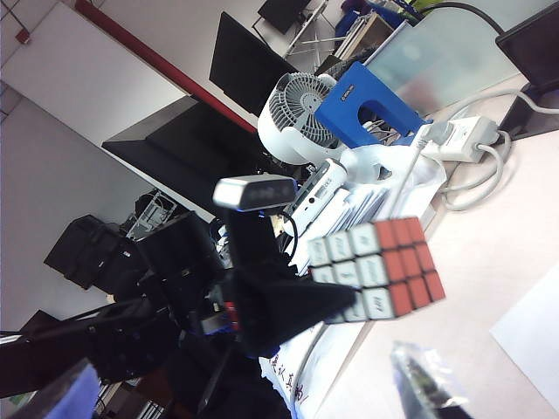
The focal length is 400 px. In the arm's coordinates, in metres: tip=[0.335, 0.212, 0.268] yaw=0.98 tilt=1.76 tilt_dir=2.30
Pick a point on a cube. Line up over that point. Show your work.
Cube: at (376, 266)
Going straight down, the gripper lands: below the picture
Offset right in the picture ≈ 0.015 m
Offset up in the picture ≈ 0.136 m
Picture right, in the arm's axes = (cos(yaw), sin(yaw)) = (cos(0.98), sin(0.98)) = (0.557, 0.830)
Picture up, in the arm's axes = (-sin(yaw), cos(yaw)) = (-0.830, 0.557)
Move = offset right × picture right + offset up × picture up = 0.015 × (0.557, 0.830) + 0.136 × (-0.830, 0.557) = (-0.105, 0.088) m
Goal = tip + move = (0.335, 0.212) + (-0.105, 0.088) = (0.230, 0.300) m
Length of the move = √((-0.105)² + 0.088²) = 0.137 m
Lined up before the move (within 0.02 m)? 0.137 ≥ 0.02, so no
